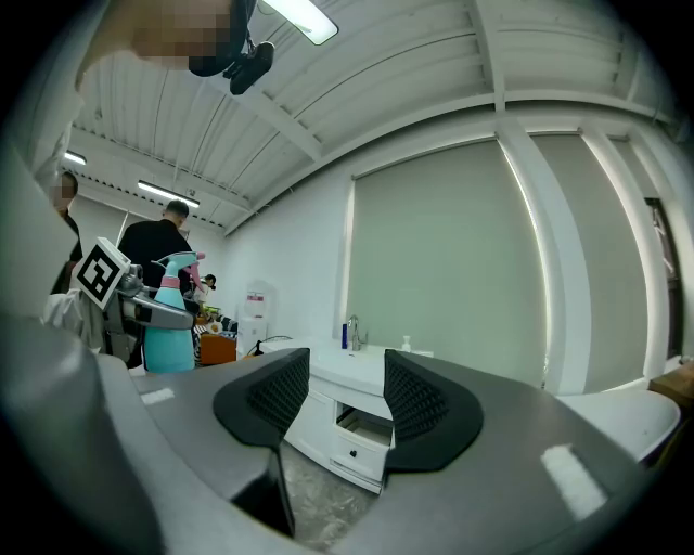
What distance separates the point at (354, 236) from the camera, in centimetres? about 155.6 centimetres
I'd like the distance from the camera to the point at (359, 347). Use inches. about 41.6 inches
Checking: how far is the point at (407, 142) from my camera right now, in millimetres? about 1229 millimetres
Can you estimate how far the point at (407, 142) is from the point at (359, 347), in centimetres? about 178.6 centimetres
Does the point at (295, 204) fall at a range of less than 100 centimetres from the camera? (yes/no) no
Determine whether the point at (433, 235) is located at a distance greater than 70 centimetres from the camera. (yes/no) yes
